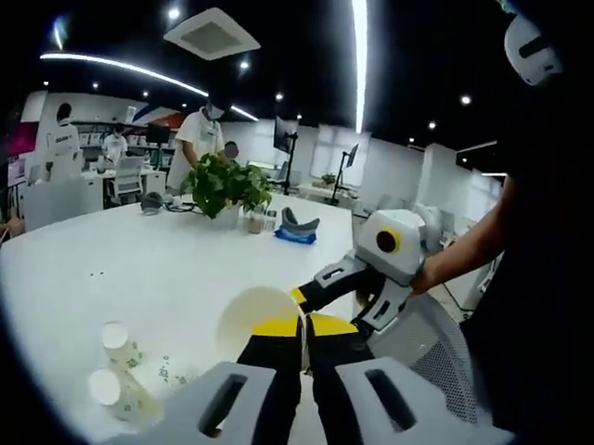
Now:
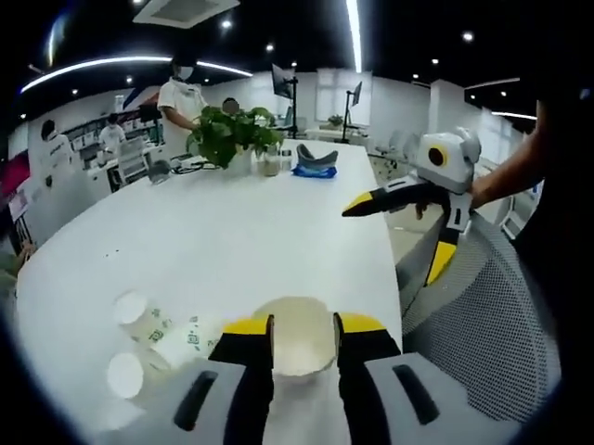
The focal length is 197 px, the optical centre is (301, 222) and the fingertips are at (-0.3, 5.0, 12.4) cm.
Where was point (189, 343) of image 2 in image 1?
[160, 375]
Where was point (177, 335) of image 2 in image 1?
[150, 366]
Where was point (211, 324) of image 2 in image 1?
[179, 365]
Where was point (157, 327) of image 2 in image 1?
[134, 356]
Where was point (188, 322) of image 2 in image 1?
[161, 358]
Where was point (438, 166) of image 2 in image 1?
[387, 253]
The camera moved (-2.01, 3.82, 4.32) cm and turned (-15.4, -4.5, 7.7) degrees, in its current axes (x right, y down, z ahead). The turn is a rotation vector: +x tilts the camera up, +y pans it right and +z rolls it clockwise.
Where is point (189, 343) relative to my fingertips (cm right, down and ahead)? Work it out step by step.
In image 1: (160, 375)
Lens distortion: too large to triangulate
Depth by eye ≈ 14.1 cm
Right of the camera ≈ -11.0 cm
Down from the camera ≈ 11.9 cm
Offset = (right, down, depth) - fingertips = (-11.0, 11.9, 14.1) - (-0.3, 5.0, 12.4) = (-10.7, 6.9, 1.7) cm
If I closed now, would that point be between the fingertips? no
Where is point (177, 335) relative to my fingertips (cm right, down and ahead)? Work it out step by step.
In image 1: (150, 366)
Lens distortion: too large to triangulate
Depth by eye ≈ 14.5 cm
Right of the camera ≈ -12.6 cm
Down from the camera ≈ 11.5 cm
Offset = (right, down, depth) - fingertips = (-12.6, 11.5, 14.5) - (-0.3, 5.0, 12.4) = (-12.3, 6.5, 2.1) cm
If I closed now, would that point be between the fingertips? no
